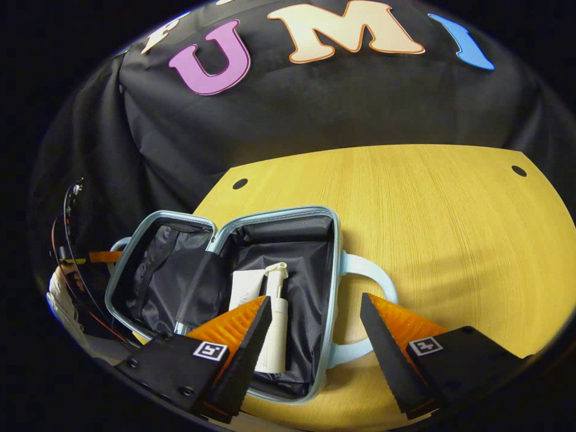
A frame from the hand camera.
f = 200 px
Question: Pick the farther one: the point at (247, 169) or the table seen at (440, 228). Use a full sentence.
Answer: Comparing the point at (247, 169) with the table seen at (440, 228), the object at greater depth is the point at (247, 169).

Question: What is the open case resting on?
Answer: The open case is on the wooden table.

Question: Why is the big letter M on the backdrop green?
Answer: It isn't green, the M is a peach or cream colour.

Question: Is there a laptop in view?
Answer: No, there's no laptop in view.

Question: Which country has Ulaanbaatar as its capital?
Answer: Ulaanbaatar is the capital of Mongolia.

